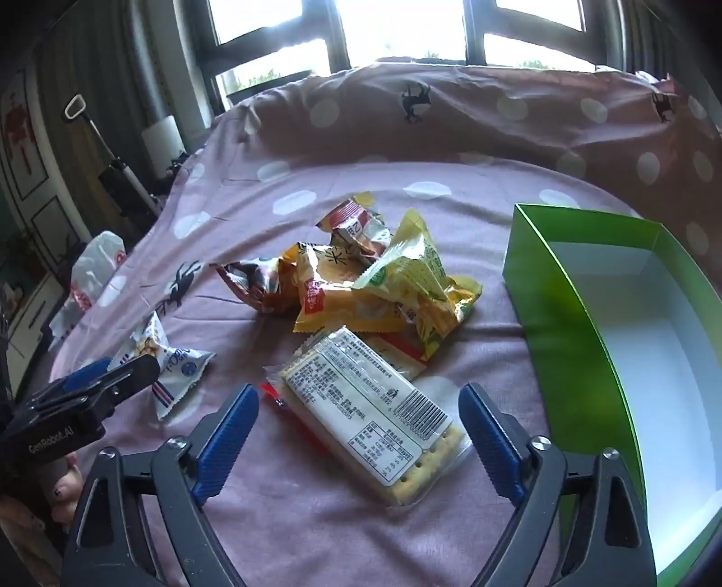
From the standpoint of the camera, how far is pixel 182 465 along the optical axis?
0.185ft

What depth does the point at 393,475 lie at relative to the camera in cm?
11.6

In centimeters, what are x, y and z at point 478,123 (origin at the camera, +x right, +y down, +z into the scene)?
(22.2, -34.5, 39.9)

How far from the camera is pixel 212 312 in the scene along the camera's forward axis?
252 millimetres

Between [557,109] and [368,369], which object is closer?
[368,369]

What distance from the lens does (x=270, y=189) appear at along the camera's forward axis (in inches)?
17.24

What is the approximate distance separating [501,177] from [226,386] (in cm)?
45.4

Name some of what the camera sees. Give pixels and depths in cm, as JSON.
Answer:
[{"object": "green box", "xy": [587, 343], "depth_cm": 9.9}, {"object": "cracker pack", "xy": [370, 416], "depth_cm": 13.7}]

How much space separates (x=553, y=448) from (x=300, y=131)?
0.640 metres

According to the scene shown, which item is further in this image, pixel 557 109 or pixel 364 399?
pixel 557 109

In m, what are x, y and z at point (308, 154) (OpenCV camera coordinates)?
(-0.104, -0.322, 0.510)

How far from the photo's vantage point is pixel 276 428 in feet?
0.530

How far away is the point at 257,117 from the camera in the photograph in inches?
19.94

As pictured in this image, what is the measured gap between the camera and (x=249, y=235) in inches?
13.32

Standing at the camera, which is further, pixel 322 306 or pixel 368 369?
pixel 322 306

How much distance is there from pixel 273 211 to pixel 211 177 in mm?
241

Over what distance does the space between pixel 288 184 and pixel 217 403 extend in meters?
0.391

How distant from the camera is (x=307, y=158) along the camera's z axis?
50.7cm
